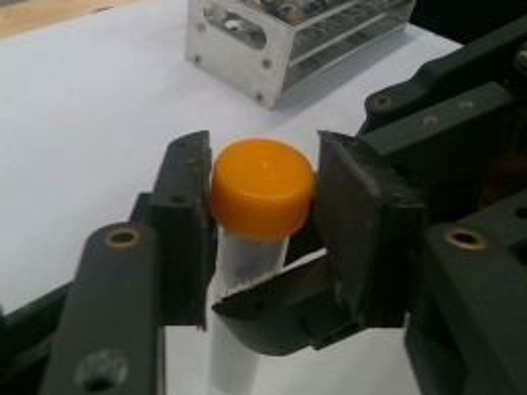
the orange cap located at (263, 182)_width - 2.1cm.
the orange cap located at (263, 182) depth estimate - 9.2cm.
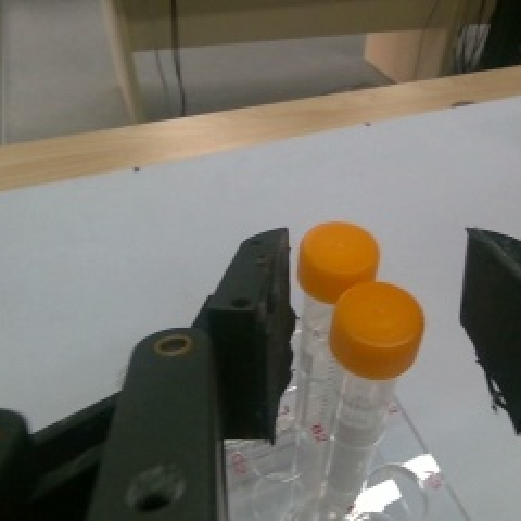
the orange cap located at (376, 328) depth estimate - 10.2cm.
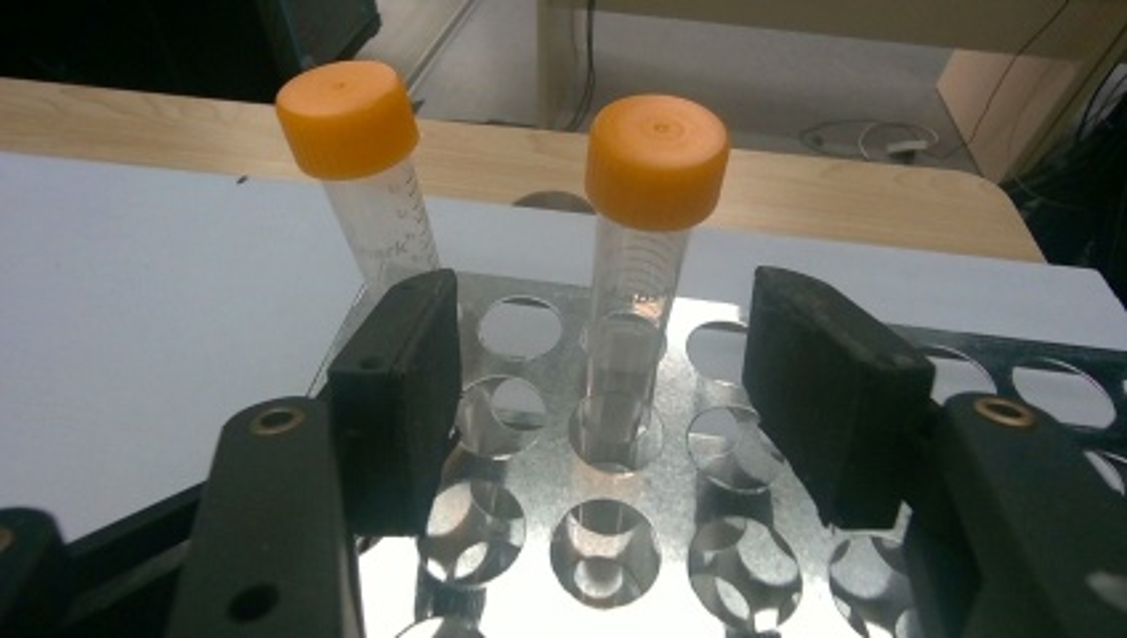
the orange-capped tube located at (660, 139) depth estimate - 8.3cm.
